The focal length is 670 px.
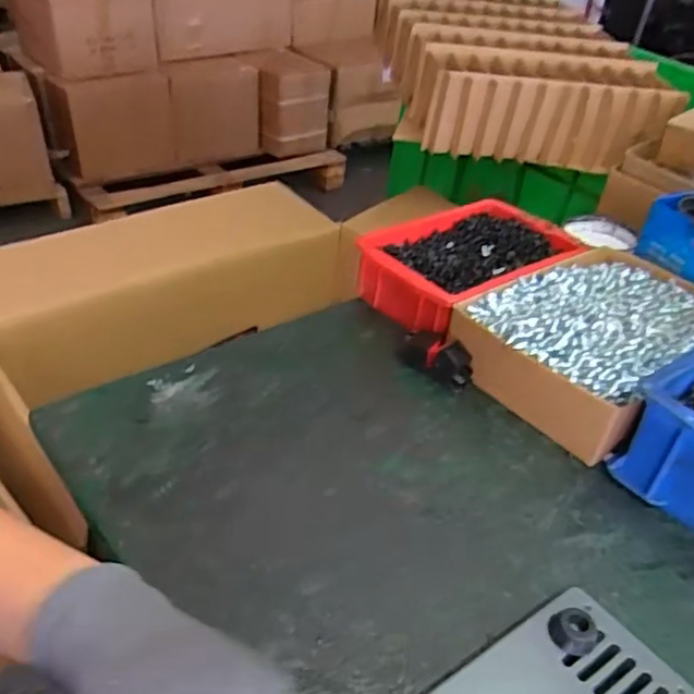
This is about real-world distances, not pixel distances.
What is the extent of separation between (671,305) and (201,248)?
24.22 inches

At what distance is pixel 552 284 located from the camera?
2.018 ft

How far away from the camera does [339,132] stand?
2828 mm

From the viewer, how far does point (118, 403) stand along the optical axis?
51.1 cm

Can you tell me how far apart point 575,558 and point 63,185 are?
226.0cm

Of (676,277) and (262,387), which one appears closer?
(262,387)

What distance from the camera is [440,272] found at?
64.8 centimetres

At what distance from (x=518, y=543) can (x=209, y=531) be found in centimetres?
20.2

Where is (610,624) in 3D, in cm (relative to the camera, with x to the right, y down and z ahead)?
(15.0, 15.9, 37.8)

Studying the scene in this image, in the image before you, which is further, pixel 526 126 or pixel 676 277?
pixel 526 126

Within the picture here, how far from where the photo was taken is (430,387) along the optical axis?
0.563m

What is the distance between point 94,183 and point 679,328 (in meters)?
2.185

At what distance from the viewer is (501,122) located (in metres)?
0.906

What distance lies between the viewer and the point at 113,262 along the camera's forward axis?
2.984ft

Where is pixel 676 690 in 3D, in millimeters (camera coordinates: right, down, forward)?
(173, 181, 348)

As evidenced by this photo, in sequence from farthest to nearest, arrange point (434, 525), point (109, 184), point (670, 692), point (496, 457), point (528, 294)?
point (109, 184)
point (528, 294)
point (496, 457)
point (434, 525)
point (670, 692)

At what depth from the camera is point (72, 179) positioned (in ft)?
7.581

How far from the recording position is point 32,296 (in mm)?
826

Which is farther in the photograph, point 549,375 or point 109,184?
point 109,184

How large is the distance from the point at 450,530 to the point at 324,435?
0.118m

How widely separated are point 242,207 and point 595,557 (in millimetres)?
787

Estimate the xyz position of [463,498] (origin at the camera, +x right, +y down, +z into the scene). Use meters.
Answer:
(0.080, 0.106, 0.463)

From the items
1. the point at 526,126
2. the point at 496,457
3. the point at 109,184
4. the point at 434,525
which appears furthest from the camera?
the point at 109,184
